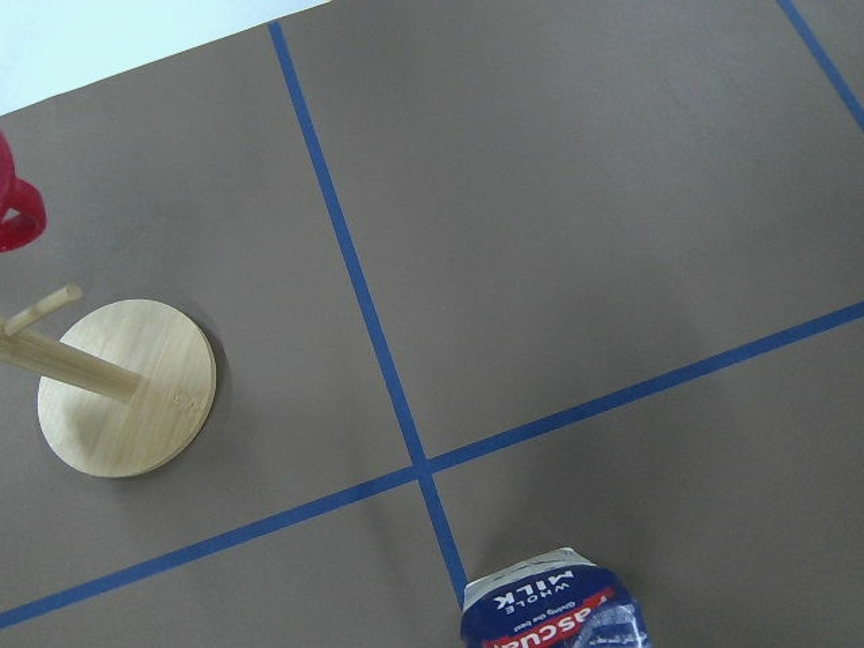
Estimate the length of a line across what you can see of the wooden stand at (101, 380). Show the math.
Real size ≈ 13.0 cm
Endpoints: (39, 416), (196, 326)
Size in pixels = sqrt((196 - 39)^2 + (416 - 326)^2) = 181 px
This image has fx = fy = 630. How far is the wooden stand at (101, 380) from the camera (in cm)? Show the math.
Distance from the camera = focal length * real size / size in pixels = 630 * 13.0 / 181 = 45.2 cm
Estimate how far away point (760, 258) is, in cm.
45.6
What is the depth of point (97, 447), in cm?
44.4
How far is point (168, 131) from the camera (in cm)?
52.6
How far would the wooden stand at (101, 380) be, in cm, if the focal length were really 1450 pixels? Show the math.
Distance from the camera = focal length * real size / size in pixels = 1450 * 13.0 / 181 = 104.1 cm
